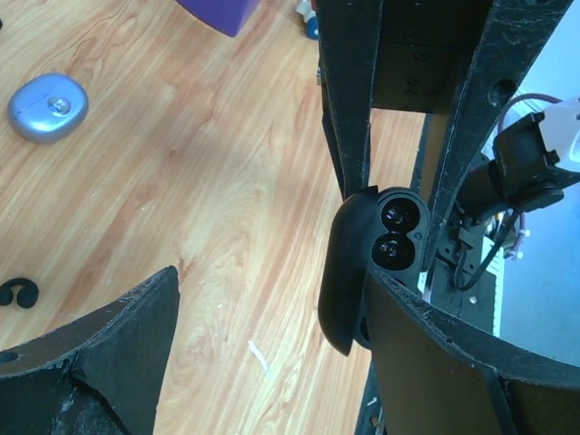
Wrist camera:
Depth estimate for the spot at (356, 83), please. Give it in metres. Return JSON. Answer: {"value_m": 0.154}
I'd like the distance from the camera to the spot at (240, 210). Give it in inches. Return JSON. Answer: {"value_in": 16.1}
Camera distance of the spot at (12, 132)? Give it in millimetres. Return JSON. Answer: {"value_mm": 334}
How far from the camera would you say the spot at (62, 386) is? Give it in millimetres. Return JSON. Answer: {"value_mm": 64}
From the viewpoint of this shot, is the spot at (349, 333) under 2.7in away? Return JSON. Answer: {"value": false}
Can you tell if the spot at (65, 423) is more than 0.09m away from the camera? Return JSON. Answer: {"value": false}
